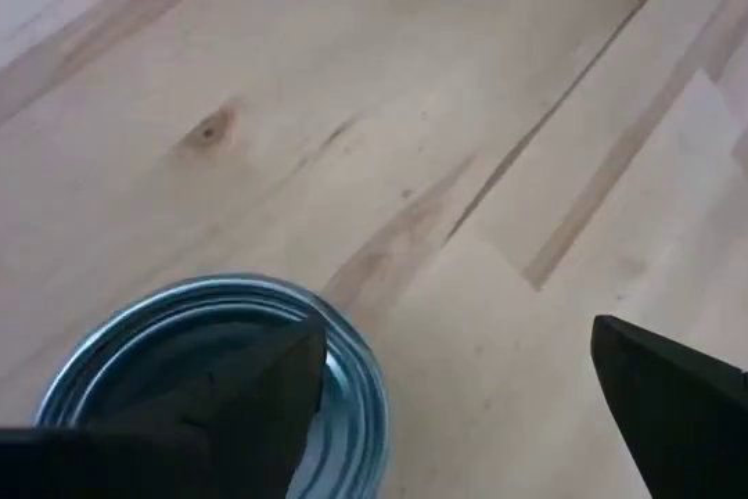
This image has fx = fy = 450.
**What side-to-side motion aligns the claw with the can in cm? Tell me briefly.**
7.8 centimeters left, more or less.

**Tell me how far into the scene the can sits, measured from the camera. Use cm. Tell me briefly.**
About 11.4 centimeters from the camera.

